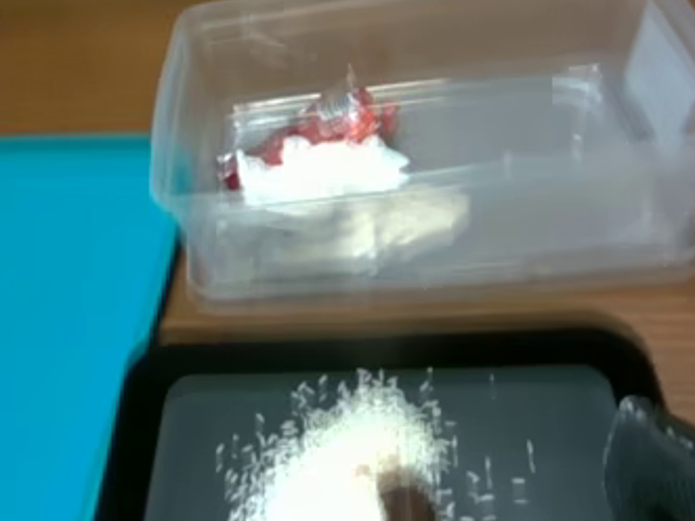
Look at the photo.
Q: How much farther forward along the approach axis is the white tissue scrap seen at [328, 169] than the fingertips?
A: About 33.8 centimetres
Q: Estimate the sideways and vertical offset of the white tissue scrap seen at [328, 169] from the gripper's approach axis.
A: Right 3.1 centimetres, down 10.5 centimetres
